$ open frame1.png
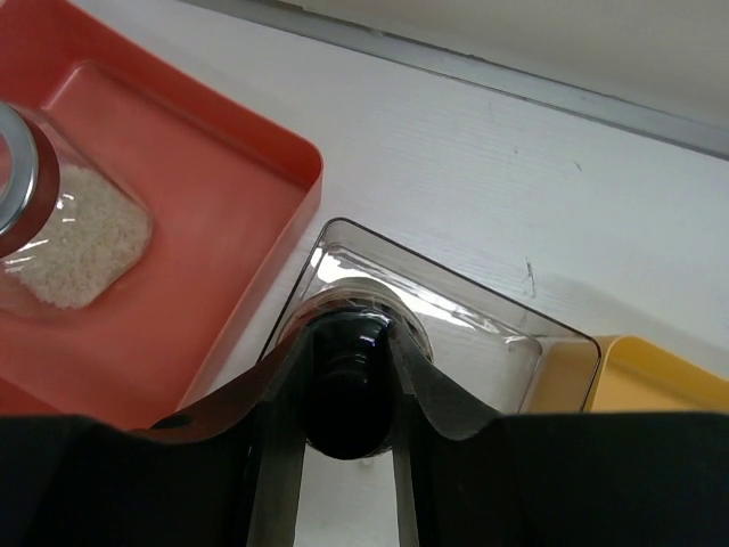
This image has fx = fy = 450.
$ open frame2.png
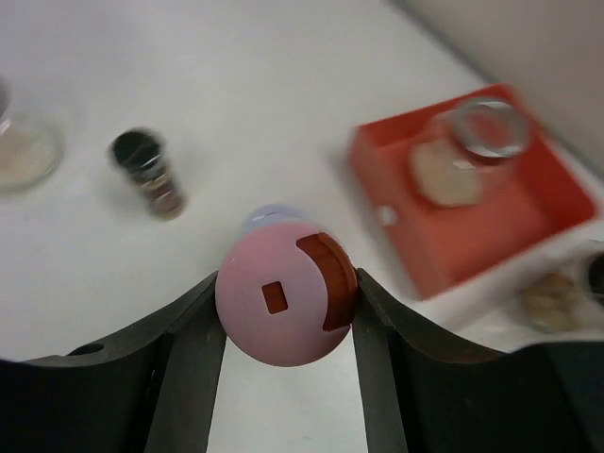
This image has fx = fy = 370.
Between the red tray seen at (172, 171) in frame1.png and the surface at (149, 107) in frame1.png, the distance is 44 millimetres.
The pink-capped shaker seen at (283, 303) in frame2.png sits 118 millimetres from the camera.
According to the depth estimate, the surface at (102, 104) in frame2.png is 428 millimetres from the camera.
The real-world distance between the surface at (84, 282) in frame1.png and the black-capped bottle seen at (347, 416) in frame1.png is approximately 192 millimetres.
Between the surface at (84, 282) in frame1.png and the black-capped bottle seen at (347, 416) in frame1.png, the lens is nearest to the black-capped bottle seen at (347, 416) in frame1.png.
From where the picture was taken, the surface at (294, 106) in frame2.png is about 452 millimetres away.
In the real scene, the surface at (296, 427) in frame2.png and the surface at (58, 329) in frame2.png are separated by 232 millimetres, point to point.
